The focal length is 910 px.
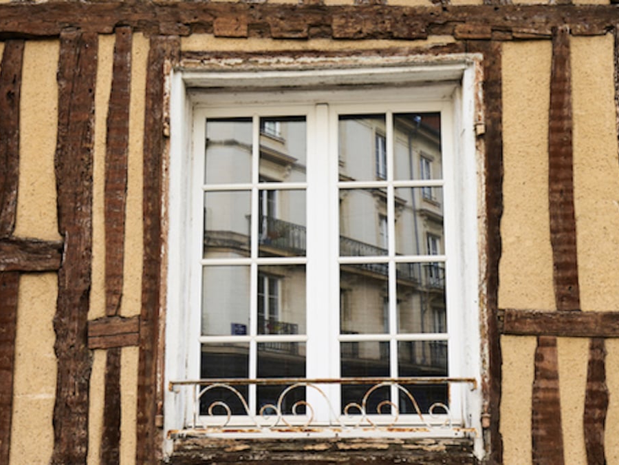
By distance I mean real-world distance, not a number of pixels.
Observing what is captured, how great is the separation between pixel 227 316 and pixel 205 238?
1.10 ft

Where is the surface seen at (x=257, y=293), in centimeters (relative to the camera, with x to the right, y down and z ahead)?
(-21, 24, 365)

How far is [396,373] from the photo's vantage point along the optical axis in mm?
3534

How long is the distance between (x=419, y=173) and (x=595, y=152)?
27.0 inches

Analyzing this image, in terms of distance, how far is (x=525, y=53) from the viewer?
141 inches

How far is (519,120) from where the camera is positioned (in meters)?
3.53

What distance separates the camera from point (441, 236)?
366 cm

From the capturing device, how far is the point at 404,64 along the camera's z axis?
360 centimetres

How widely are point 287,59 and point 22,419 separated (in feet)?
5.66

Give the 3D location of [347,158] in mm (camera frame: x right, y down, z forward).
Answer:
(157, -303, 3734)

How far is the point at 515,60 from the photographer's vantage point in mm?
3586

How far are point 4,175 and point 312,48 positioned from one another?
1330mm

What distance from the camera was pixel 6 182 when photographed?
142 inches

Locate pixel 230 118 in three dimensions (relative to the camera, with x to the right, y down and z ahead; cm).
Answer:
(-33, -48, 381)

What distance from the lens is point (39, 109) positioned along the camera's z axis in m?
3.65

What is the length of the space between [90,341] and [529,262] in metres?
1.69

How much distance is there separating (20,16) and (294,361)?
5.87 ft

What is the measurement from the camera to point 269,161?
3758mm
